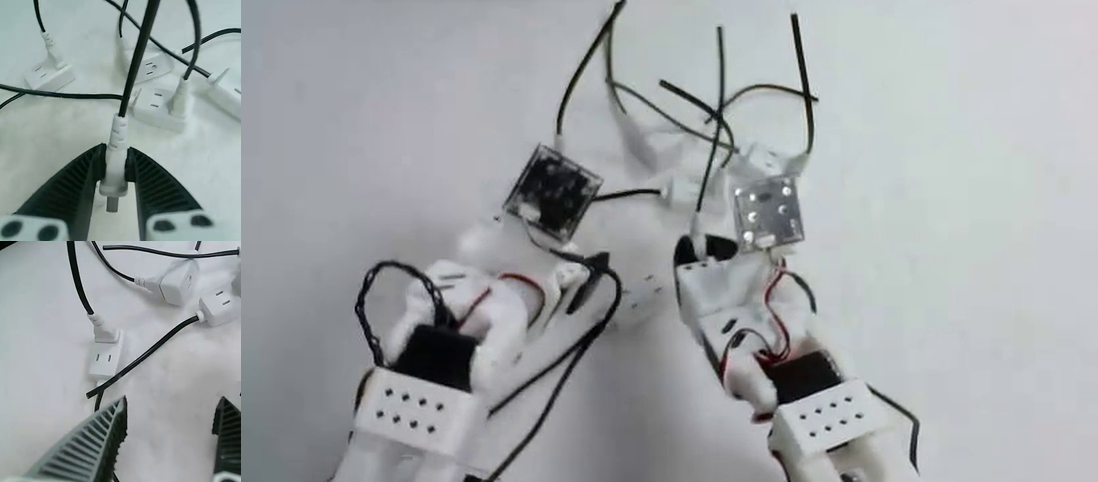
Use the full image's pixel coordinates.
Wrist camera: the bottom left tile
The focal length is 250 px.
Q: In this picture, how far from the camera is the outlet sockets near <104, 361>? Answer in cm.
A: 21 cm
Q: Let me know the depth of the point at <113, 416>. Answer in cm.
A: 11 cm
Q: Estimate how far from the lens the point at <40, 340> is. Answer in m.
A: 0.24 m
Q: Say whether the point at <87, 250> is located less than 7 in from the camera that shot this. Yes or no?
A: no
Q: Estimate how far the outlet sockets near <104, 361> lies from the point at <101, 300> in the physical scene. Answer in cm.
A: 6 cm
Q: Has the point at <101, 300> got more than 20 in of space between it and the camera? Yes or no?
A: no
